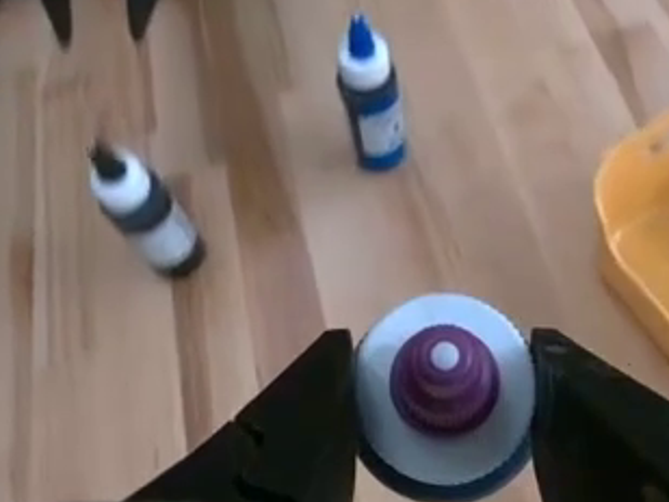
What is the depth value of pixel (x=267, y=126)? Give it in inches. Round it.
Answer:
19
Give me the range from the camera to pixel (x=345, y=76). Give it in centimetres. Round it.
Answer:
38
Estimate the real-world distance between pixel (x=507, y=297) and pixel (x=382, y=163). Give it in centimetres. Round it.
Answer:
12
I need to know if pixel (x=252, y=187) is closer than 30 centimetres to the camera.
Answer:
no
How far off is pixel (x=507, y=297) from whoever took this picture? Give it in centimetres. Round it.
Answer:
40
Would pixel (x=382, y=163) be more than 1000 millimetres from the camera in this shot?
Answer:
no
